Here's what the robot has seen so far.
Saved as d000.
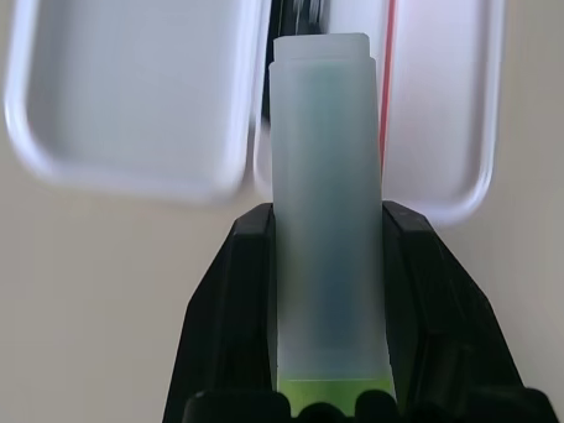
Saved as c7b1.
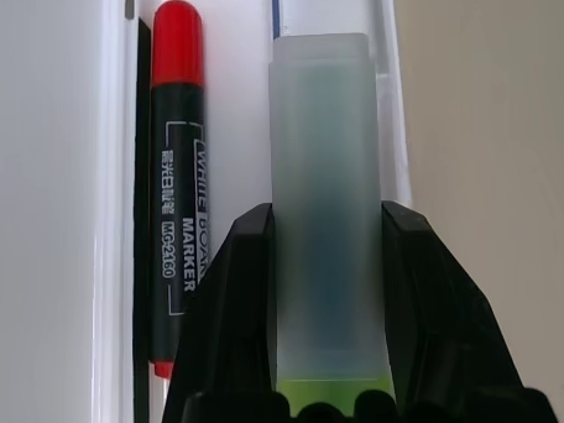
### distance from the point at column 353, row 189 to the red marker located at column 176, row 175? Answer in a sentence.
Measured in 3D, the distance from the point at column 353, row 189 to the red marker located at column 176, row 175 is 6.8 cm.

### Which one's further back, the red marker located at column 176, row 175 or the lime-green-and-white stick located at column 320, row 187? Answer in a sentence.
Checking the red marker located at column 176, row 175 against the lime-green-and-white stick located at column 320, row 187, the farther from the camera turns out to be the red marker.

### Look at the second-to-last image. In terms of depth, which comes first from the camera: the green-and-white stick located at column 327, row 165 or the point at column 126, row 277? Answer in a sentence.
Of the green-and-white stick located at column 327, row 165 and the point at column 126, row 277, the lower depth value goes to the green-and-white stick located at column 327, row 165.

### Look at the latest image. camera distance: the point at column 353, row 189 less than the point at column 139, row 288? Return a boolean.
True

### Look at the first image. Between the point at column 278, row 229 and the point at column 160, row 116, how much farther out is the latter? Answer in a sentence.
Relative to the point at column 278, row 229, the point at column 160, row 116 is further back by 5.2 cm.

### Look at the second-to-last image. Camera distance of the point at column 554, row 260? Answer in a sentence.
The z-distance from the camera to the point at column 554, row 260 is 16.1 cm.

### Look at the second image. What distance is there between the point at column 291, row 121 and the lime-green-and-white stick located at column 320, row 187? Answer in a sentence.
A string stretched from the point at column 291, row 121 to the lime-green-and-white stick located at column 320, row 187 would measure 1.6 cm.

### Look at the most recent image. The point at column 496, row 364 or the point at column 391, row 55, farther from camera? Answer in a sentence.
Between the point at column 496, row 364 and the point at column 391, row 55, the greater distance from the camera belongs to the point at column 391, row 55.

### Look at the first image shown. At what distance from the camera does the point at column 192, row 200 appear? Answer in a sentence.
Judging by eye, the point at column 192, row 200 is 20.4 cm from the camera.

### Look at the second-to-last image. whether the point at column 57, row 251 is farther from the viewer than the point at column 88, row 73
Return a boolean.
True

